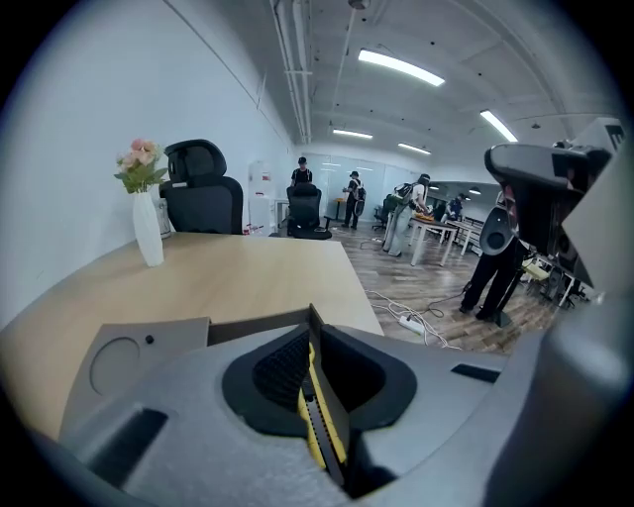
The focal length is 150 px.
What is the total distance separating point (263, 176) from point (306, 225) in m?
0.935

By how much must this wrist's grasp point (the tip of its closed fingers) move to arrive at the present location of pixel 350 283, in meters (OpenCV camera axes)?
(0.074, 0.030, 0.243)

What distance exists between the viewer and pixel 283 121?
2.915 meters

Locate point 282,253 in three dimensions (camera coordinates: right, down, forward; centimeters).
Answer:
(-11.2, 1.5, 48.4)

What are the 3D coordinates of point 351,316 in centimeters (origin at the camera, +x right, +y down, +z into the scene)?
(6.2, 12.1, 25.1)

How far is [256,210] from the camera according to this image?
1913mm

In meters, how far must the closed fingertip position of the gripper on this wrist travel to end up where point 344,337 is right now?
0.028

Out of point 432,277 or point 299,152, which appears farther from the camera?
point 299,152

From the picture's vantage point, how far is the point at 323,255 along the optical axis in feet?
1.625

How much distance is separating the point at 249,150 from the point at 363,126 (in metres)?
4.375

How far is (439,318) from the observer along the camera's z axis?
43.33 inches

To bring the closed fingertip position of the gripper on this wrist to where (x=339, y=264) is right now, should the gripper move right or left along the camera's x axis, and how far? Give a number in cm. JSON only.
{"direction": "right", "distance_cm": 6.0}

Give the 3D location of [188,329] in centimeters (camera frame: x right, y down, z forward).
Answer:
(-15.0, 9.4, 13.0)

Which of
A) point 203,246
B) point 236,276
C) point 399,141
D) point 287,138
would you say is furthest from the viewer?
point 399,141

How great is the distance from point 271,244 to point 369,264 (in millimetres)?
1858

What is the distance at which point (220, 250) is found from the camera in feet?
1.537

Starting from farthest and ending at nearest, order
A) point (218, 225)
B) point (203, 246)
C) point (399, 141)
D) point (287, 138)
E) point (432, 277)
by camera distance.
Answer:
1. point (399, 141)
2. point (287, 138)
3. point (432, 277)
4. point (218, 225)
5. point (203, 246)

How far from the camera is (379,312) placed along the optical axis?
1.218 metres

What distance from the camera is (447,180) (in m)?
3.817

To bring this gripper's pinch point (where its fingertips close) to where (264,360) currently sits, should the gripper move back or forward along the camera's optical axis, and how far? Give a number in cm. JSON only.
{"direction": "back", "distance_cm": 4.3}

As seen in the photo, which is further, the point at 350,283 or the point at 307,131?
the point at 307,131

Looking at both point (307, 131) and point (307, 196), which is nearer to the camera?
point (307, 196)

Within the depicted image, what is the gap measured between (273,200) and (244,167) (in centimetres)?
66.7

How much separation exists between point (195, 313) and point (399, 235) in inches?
107.73

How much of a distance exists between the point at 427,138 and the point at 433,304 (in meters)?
5.715

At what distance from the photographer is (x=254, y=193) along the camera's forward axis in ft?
6.114

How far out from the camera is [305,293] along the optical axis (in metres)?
0.306
